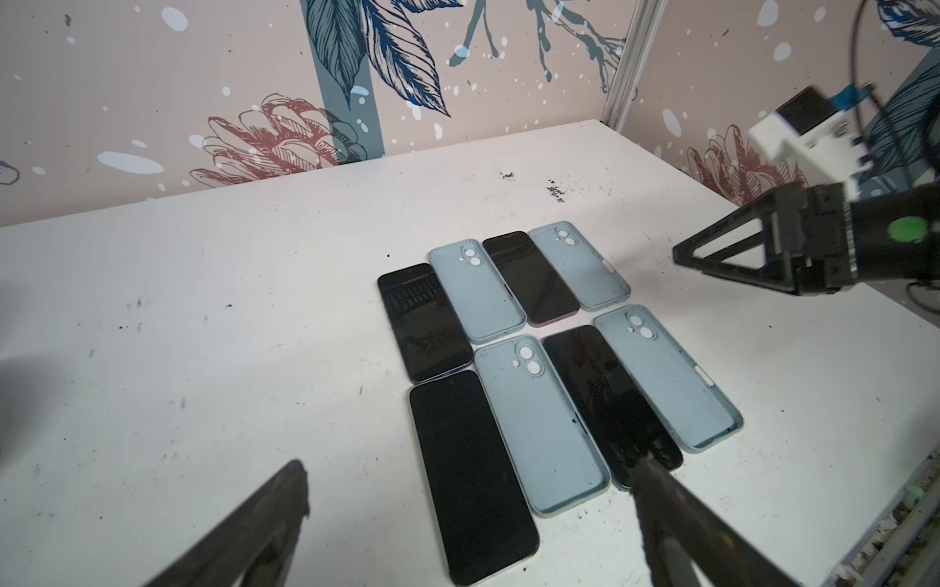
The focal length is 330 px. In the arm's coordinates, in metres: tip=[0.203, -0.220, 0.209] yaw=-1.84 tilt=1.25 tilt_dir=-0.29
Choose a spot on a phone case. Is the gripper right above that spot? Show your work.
Phone case: pixel (696, 412)
Spot straight below the gripper: (445, 572)
Error right in the image: about 0.242 m
Error up in the image: about 0.113 m
Image right, in the arm's axes = (cos(yaw), sin(yaw)) = (cos(-1.84), sin(-1.84)) = (-0.266, -0.964)
Image up, in the arm's axes = (-sin(yaw), cos(yaw)) = (0.964, -0.266)
Move = error right * image right + error up * image up = 0.242 * (-0.266, -0.964) + 0.113 * (0.964, -0.266) = (0.045, -0.263) m
Target = tip + move = (0.203, -0.220) + (0.045, -0.263) = (0.248, -0.483) m
Length of the move = sqrt(0.045^2 + (-0.263)^2) = 0.267 m
Lined up (within 0.02 m)? 0.267 >= 0.02, so no
